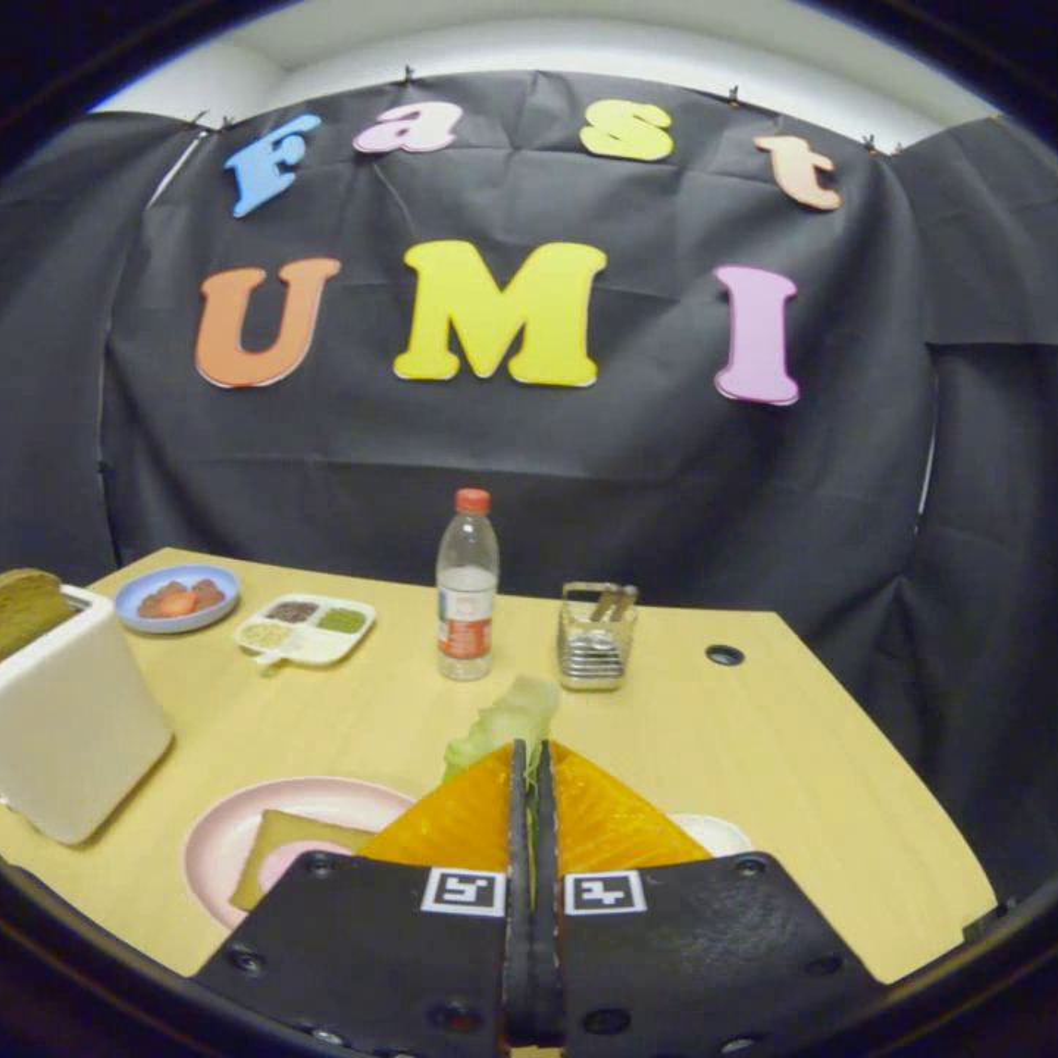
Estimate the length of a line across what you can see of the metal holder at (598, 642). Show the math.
Physical size ~ 8.5 cm
Edges: (557, 637), (632, 637)
Size in the image = 632 - 557 = 75 px
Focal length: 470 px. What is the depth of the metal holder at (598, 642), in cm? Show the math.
Distance from the camera = focal length * physical size / size in the image = 470 * 8.5 / 75 = 53.3 cm
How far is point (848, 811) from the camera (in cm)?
29.6
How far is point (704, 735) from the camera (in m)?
0.434
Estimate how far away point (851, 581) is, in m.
0.850
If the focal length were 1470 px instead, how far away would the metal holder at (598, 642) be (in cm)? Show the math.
Distance from the camera = focal length * physical size / size in the image = 1470 * 8.5 / 75 = 166.6 cm
